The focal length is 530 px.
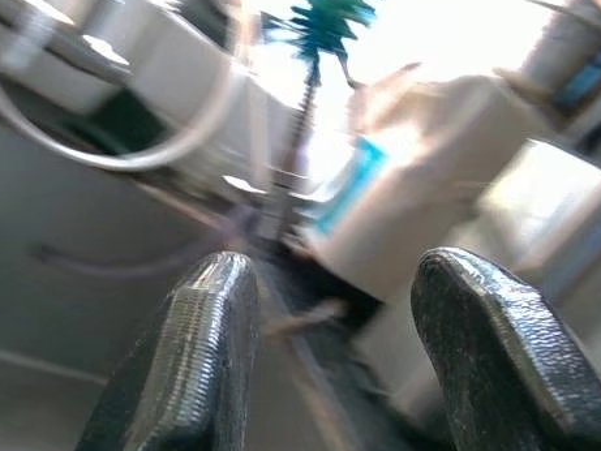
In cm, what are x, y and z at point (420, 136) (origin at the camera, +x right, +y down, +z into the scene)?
(10.9, -8.1, 47.1)

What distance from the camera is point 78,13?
1.297 ft

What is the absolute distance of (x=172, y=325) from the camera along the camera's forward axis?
0.224 ft

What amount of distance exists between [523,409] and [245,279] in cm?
5.0

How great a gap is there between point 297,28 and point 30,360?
410mm

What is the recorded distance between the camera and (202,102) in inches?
19.92

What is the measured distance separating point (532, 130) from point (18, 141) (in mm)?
432

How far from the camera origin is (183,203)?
19.28 inches

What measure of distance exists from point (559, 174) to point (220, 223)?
11.92 inches

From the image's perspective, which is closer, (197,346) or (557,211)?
(197,346)

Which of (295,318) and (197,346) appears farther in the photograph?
(295,318)

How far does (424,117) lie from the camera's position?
0.468 metres

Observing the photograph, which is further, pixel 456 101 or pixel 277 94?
pixel 277 94

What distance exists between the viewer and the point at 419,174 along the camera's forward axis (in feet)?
1.502

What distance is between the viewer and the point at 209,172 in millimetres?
522

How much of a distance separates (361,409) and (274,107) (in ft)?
1.053

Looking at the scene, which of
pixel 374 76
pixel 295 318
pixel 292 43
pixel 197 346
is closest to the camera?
pixel 197 346

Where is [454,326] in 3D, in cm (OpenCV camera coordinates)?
(2.5, 1.6, 8.3)

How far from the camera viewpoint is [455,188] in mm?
460

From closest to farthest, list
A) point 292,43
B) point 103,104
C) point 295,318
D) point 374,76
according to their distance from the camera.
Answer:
point 292,43
point 295,318
point 103,104
point 374,76

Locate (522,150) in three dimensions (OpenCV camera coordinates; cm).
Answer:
(19.6, -6.6, 45.7)

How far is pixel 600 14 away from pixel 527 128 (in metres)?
0.133

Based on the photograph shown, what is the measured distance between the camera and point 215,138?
520mm
